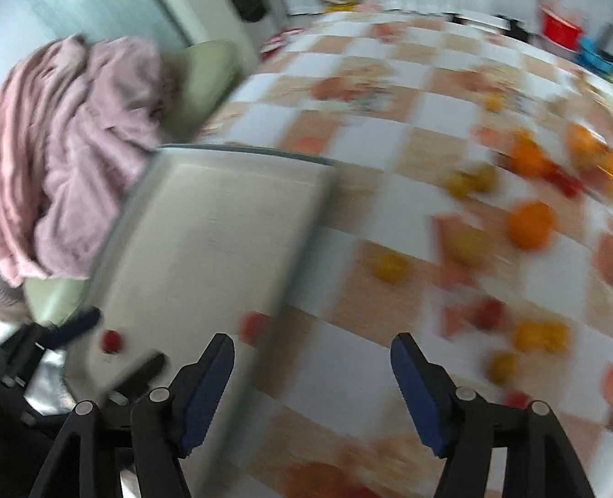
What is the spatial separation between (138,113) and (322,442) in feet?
1.969

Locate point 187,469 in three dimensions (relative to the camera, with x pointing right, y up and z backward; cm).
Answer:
(-10.0, -17.9, -16.2)

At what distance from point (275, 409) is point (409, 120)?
0.920 ft

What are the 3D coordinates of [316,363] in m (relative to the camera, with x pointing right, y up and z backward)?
(0.007, -0.077, -0.179)

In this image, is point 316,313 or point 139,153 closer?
point 316,313

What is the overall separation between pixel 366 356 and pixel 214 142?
27.8 cm

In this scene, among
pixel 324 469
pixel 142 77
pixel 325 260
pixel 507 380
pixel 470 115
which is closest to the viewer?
pixel 507 380

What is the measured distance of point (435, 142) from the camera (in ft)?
0.742

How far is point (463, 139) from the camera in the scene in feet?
0.722

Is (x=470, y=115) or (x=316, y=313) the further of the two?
(x=470, y=115)

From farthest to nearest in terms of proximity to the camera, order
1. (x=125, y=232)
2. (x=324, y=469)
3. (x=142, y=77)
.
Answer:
1. (x=142, y=77)
2. (x=125, y=232)
3. (x=324, y=469)

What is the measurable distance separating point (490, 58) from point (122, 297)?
552 mm

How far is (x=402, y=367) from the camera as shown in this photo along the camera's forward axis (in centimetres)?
9.6

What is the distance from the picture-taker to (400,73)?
0.927 feet

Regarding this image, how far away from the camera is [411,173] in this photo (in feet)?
0.721

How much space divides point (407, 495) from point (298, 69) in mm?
466

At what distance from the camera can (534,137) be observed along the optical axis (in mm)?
199

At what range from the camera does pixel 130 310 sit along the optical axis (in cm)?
23.7

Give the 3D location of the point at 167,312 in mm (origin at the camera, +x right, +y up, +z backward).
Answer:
(-124, -54, -223)

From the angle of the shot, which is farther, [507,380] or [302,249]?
[302,249]

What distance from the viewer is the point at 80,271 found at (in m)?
0.467

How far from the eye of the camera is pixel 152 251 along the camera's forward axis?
25.6 cm

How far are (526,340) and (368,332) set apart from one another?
0.357 feet
